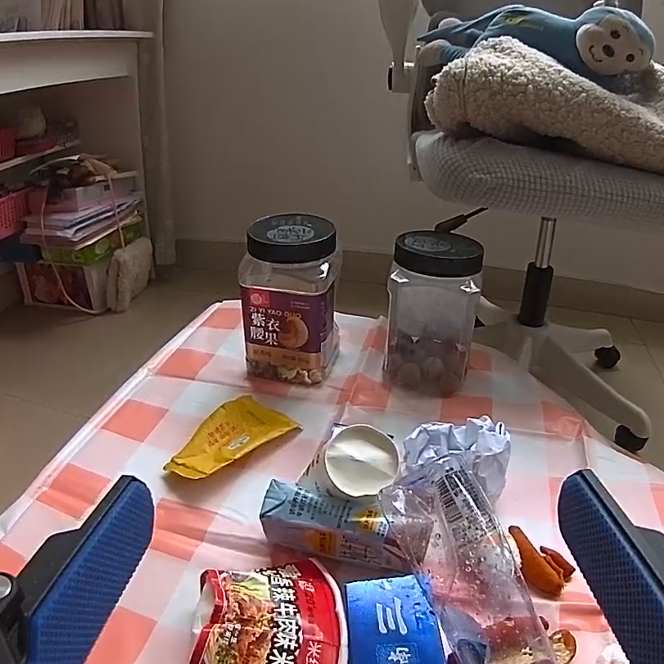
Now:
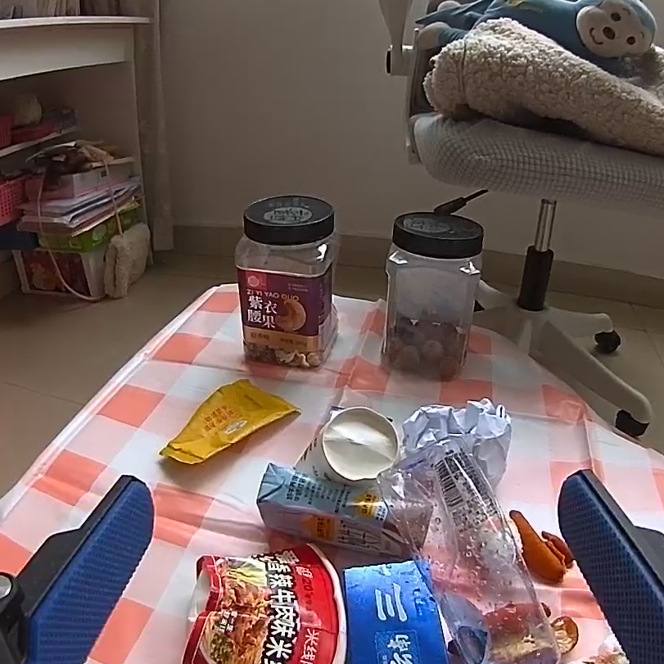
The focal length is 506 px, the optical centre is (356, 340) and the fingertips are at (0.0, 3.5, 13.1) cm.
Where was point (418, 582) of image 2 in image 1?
[419, 596]
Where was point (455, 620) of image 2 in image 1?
[454, 633]
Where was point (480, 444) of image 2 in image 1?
[479, 460]
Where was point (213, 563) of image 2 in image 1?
[217, 577]
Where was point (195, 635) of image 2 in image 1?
[199, 647]
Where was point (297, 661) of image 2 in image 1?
out of view
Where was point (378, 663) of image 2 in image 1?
out of view
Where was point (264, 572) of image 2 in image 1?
[267, 586]
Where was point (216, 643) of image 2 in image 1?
[220, 655]
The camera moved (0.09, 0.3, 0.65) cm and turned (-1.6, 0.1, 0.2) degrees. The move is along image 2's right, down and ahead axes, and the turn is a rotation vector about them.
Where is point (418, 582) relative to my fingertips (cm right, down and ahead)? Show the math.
Match in image 1: (419, 596)
Lens distortion: too large to triangulate
Estimated depth ~ 28.6 cm
Right of the camera ~ 3.8 cm
Down from the camera ~ 15.0 cm
Offset = (right, down, depth) - fingertips = (3.8, 15.0, 28.6) - (0.0, 3.5, 13.1) = (3.8, 11.5, 15.5) cm
Between the fingers? no
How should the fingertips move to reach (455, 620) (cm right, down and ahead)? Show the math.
Match in image 1: (454, 633)
Lens distortion: too large to triangulate
Estimated depth ~ 27.7 cm
Right of the camera ~ 6.2 cm
Down from the camera ~ 17.5 cm
Offset = (right, down, depth) - fingertips = (6.2, 17.5, 27.7) - (0.0, 3.5, 13.1) = (6.2, 14.0, 14.6) cm
Between the fingers? no
